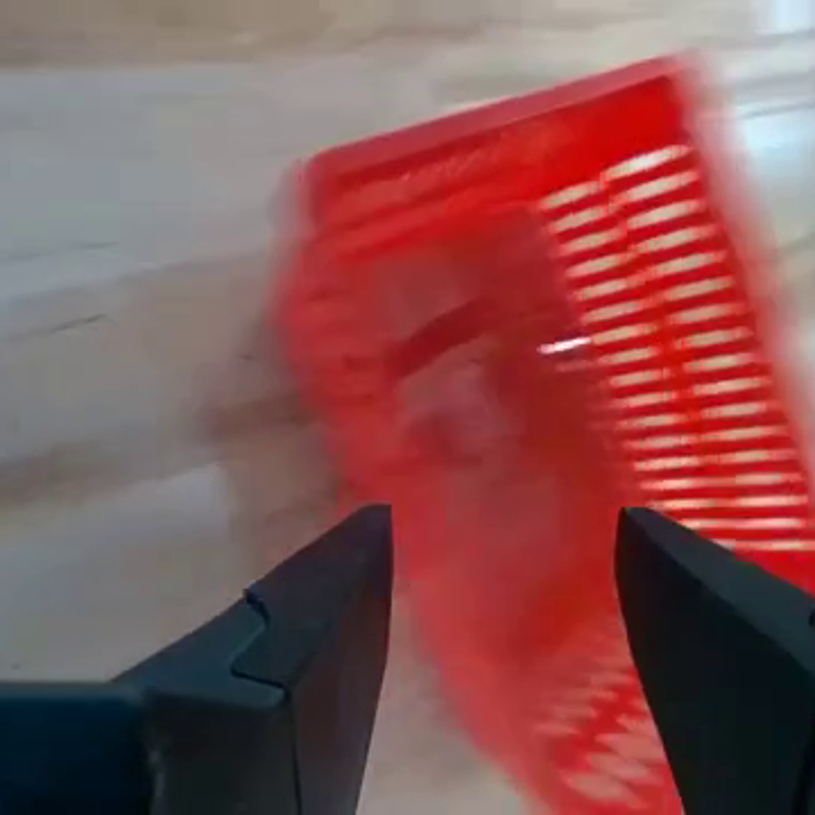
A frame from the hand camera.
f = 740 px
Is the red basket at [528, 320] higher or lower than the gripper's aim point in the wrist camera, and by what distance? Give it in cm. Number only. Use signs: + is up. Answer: 0.8
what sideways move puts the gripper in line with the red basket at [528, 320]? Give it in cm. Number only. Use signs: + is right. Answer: 1.2
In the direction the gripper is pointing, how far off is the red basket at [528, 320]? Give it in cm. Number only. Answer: 11.4
